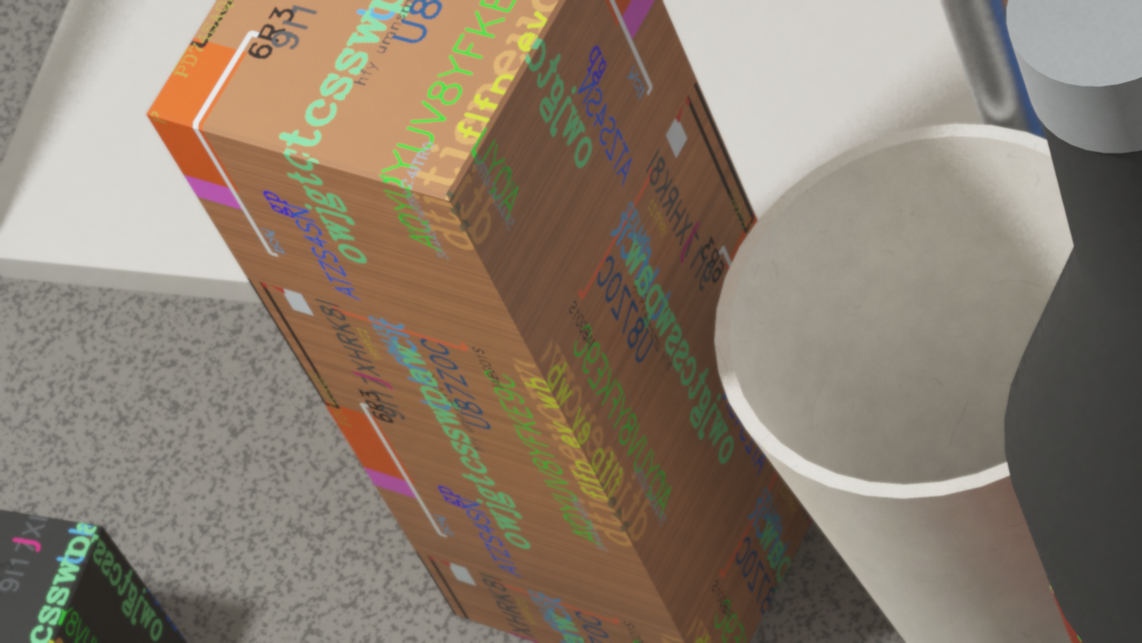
From this vantage point, how far off is the cup at pixel 905,366 (millimeters)?
901 millimetres.

How far from the camera would you say point 1114,92 is (millimeters)?
615 millimetres.

Point 201,219 and point 953,310: which of them is farther from the lens?
Point 201,219.

How far into the scene is point 869,214, counting from the camera (millimeters)?
868 millimetres.

Where along the depth axis is point 701,522, counting from the camera (millimeters)?
896 millimetres.

How far from the camera would you say point 959,67 is (millimeters)?
991 millimetres.

what is distance of point 458,139 to the camera
Measure in millimeters.
776 millimetres.

What distance is there between point 201,219 and the cup at pixel 905,366 (millimeters)?
209 millimetres.

